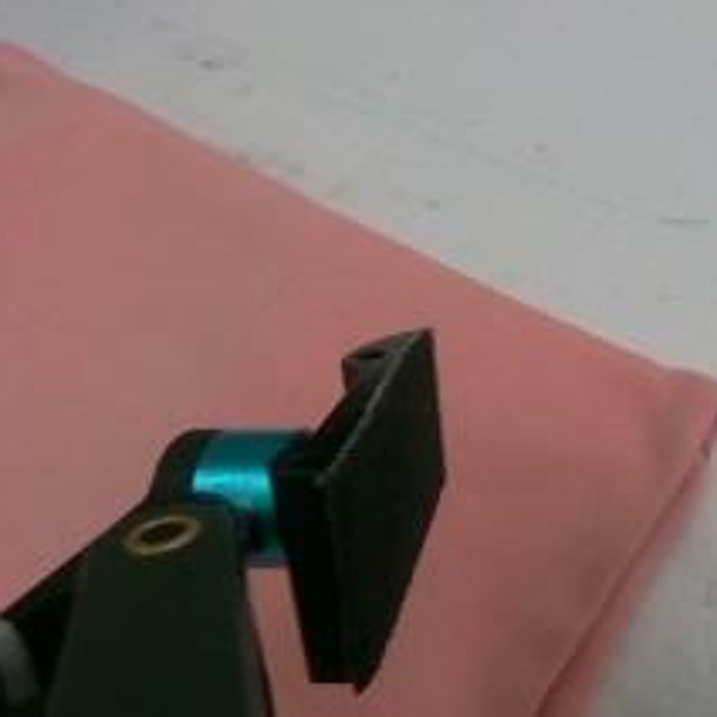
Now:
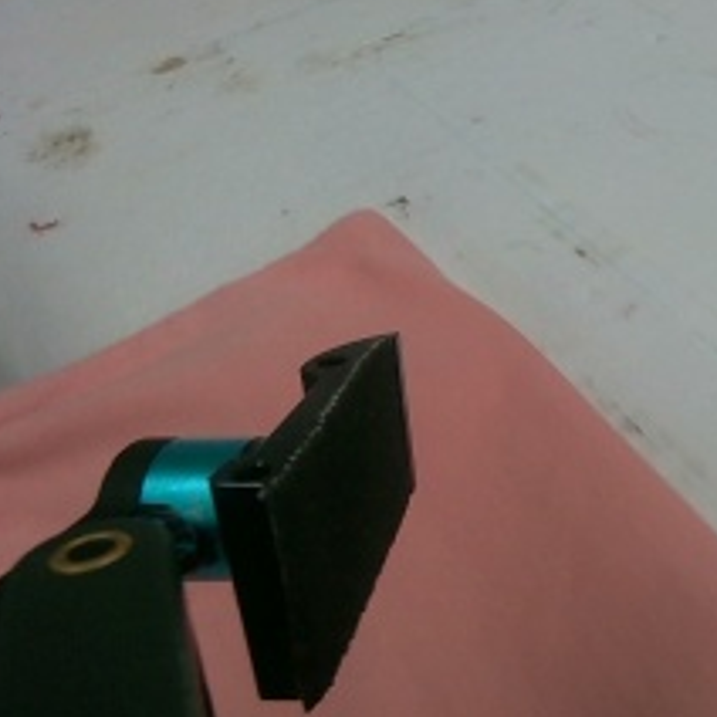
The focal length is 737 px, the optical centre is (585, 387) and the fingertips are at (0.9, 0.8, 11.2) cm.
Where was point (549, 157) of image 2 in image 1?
[185, 10]
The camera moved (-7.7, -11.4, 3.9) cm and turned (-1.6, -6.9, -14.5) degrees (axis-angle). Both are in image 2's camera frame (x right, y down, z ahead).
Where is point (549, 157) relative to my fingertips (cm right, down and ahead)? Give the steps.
Same point in image 1: (185, 10)
Lens distortion: small
Without the rotation = (185, 10) rotated by (1.6, 6.9, 14.5) degrees = (391, -72)
Disparity in y = -72 - 157 = -229 px
Pixels from centre = -72 - 387 = -459 px
Depth = (focal length × move down - pixels from centre × move ahead) / disparity = (737 × (-11.4) - (-459) × 3.9) / (-229) = (-8401.8 - (-1790.1)) / (-229) = -6611.7 / (-229) = 28.9 cm
Right of the camera = (x - centre x) × depth / focal length = (549 - 585) × 28.9 / 737 = -1.4 cm
Down from the camera = (y - centre y) × depth / focal length = (157 - 387) × 28.9 / 737 = -9.0 cm
Offset = (right, down, depth) - fingertips = (-1.4, -9.0, 28.9) - (0.9, 0.8, 11.2) = (-2.3, -9.8, 17.7) cm
Would closing now pinch that exact spot? no
